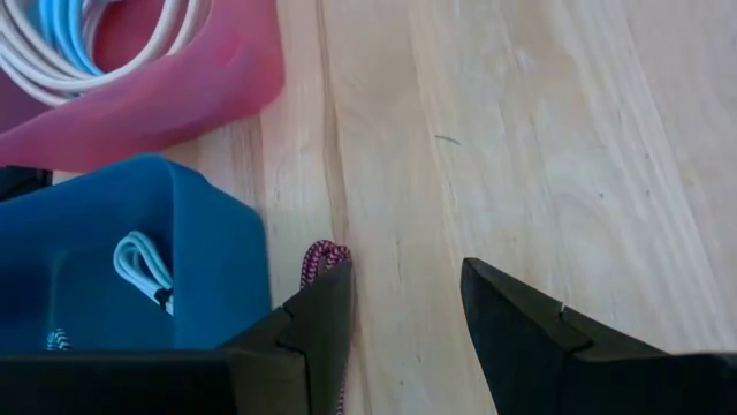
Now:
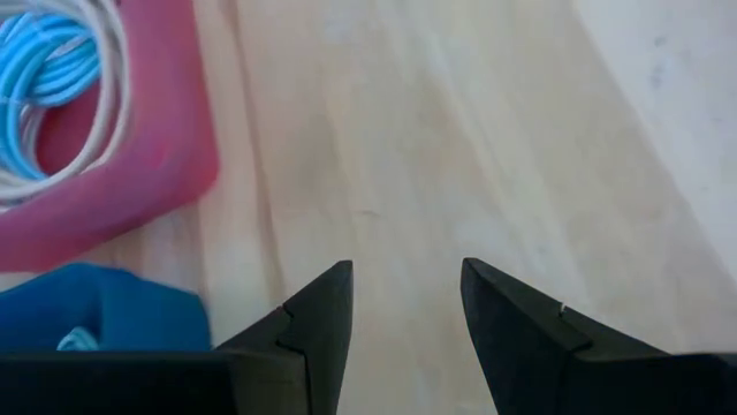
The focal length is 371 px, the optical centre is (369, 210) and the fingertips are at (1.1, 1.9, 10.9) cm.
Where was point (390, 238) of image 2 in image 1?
[470, 166]
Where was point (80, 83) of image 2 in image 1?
out of view
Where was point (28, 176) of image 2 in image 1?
[86, 71]
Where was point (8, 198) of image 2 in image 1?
[67, 90]
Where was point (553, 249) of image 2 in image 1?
[662, 192]
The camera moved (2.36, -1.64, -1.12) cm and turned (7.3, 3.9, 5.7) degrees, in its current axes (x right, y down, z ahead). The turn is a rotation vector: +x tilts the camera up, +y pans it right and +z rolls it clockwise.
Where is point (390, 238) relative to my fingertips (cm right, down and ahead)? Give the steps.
In image 1: (470, 166)
Lens distortion: small
Without the rotation = (470, 166) rotated by (-7.3, -3.9, -5.7) degrees = (440, 205)
Disparity in x = 440 - 390 = 50 px
Pixels from centre = 440 - 369 = 71 px
Depth = (focal length * move right - pixels from centre * move ahead) / disparity = (371 * 2.36 - 71 * (-1.12)) / 50 = (875.56 - (-79.52)) / 50 = 955.08 / 50 = 19.1 cm
Right of the camera = (x - centre x) * depth / focal length = (390 - 369) * 19.1 / 371 = 1.1 cm
Down from the camera = (y - centre y) * depth / focal length = (238 - 210) * 19.1 / 371 = 1.4 cm
From the fingertips = (right, down, depth) - fingertips = (1.1, 1.4, 19.1) - (1.1, 1.9, 10.9) = (0.0, -0.5, 8.2) cm
Is that point where the fingertips would close? no
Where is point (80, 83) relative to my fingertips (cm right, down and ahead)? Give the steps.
In image 1: out of view, so can't triangulate
Estimated depth: about 23.9 cm
Right of the camera: about -19.0 cm
Down from the camera: about -8.3 cm
From the fingertips = (right, down, depth) - fingertips = (-19.0, -8.3, 23.9) - (1.1, 1.9, 10.9) = (-20.1, -10.2, 13.0) cm
Is that point where the fingertips would close? no
